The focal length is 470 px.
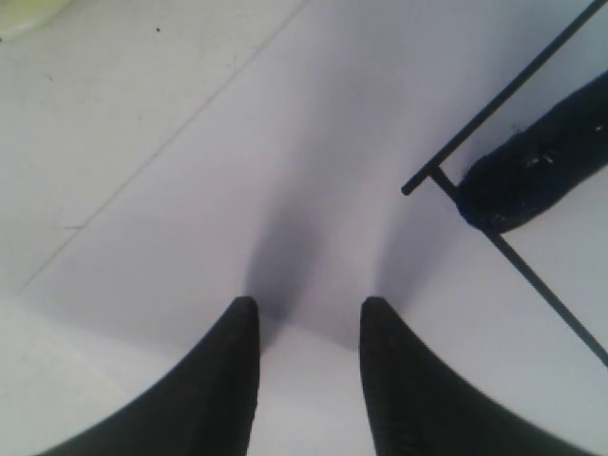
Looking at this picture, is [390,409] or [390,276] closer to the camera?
[390,409]

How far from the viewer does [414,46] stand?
114 mm

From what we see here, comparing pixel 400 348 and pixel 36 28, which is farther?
pixel 36 28

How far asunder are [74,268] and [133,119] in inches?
1.55

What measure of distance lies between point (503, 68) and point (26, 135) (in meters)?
0.116

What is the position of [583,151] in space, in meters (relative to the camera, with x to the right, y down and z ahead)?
(0.065, -0.013, 0.108)

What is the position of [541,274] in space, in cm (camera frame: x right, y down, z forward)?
(6.2, 1.7, 12.1)

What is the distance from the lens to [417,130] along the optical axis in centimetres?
11.6

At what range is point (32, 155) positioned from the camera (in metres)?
0.113

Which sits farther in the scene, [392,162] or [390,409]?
[392,162]

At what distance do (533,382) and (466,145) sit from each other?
65 millimetres

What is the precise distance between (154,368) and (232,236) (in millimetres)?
39

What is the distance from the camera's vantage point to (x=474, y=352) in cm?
12.3

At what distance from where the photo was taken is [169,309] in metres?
0.118

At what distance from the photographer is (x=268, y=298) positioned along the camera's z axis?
4.68 inches

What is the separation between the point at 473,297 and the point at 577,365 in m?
0.033

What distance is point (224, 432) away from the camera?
7.8 cm

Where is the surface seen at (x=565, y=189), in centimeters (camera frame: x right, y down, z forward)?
(6.2, -0.4, 11.1)

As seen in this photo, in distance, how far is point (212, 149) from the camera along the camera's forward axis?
0.376 feet

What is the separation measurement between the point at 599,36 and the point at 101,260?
135mm

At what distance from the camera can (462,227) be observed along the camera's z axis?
11.9 centimetres
